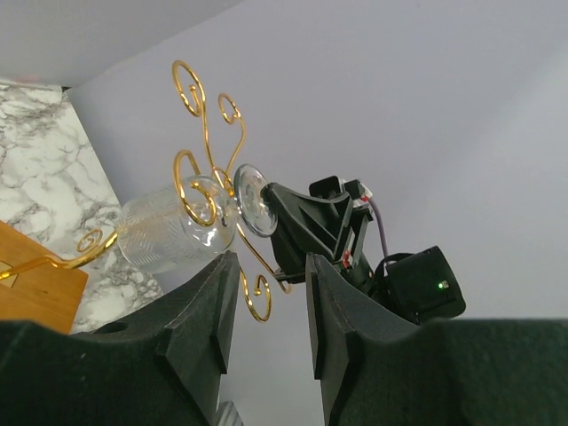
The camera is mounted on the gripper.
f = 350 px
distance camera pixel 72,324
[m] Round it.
approx. 0.50 m

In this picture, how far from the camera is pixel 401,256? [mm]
approx. 369 mm

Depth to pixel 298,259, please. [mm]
approx. 302 mm

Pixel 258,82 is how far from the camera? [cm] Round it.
approx. 62 cm

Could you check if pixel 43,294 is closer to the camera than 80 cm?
yes

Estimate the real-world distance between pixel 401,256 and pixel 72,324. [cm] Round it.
approx. 47 cm

